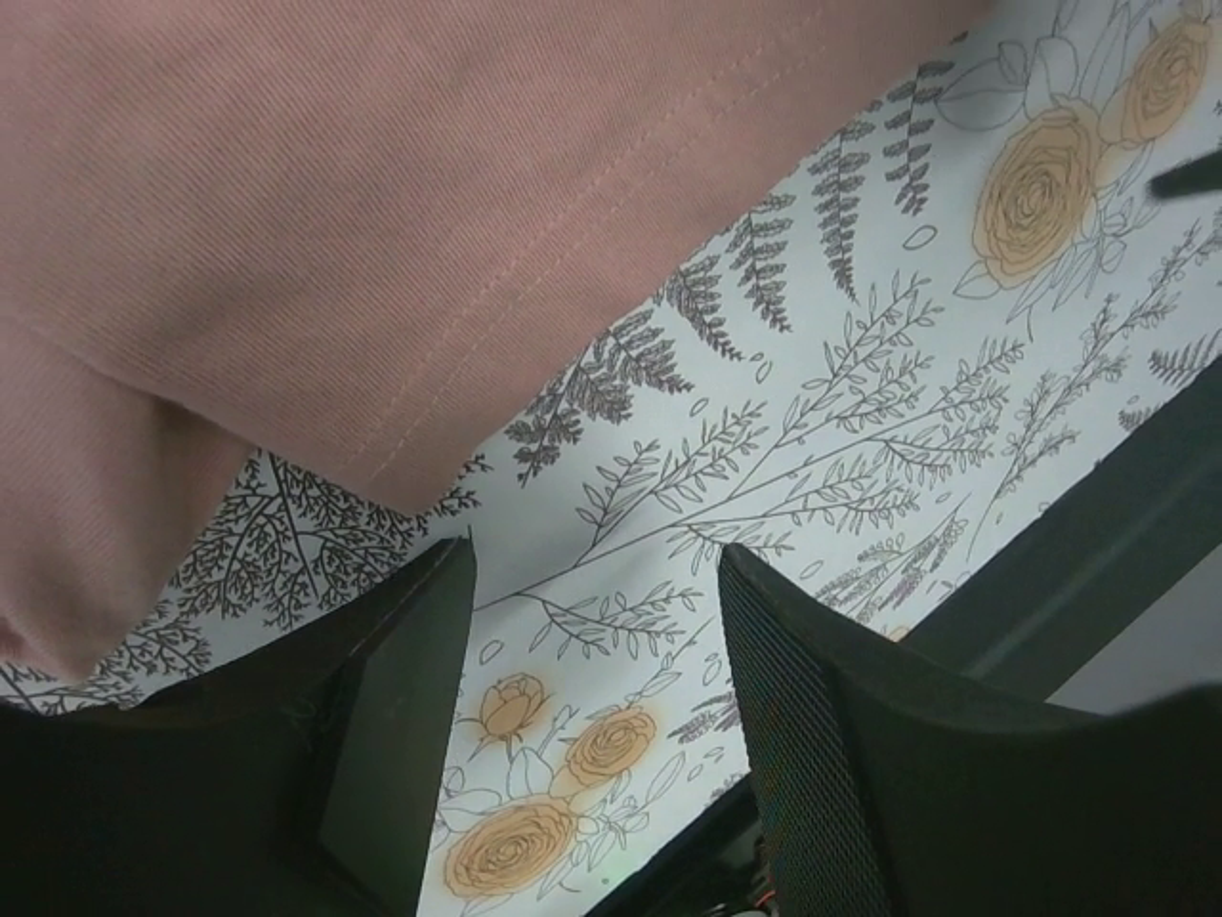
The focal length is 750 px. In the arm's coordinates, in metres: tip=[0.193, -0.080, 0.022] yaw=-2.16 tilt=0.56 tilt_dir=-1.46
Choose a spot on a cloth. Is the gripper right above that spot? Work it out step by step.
Cloth: at (325, 228)
Going straight down, the gripper lands at: (563, 522)
Gap right in the picture ≈ -0.040 m
Gap up in the picture ≈ 0.068 m
Picture right, in the arm's axes = (cos(yaw), sin(yaw)) = (cos(-2.16), sin(-2.16)) = (-0.556, -0.831)
Picture up, in the arm's axes = (-sin(yaw), cos(yaw)) = (0.831, -0.556)
Move = gap right × picture right + gap up × picture up = -0.040 × (-0.556, -0.831) + 0.068 × (0.831, -0.556) = (0.079, -0.005) m
New position = tip + move = (0.193, -0.080) + (0.079, -0.005) = (0.272, -0.085) m
Distance to move = √(0.079² + (-0.005)²) = 0.079 m
Lined up (within 0.02 m)? 0.079 ≥ 0.02, so no
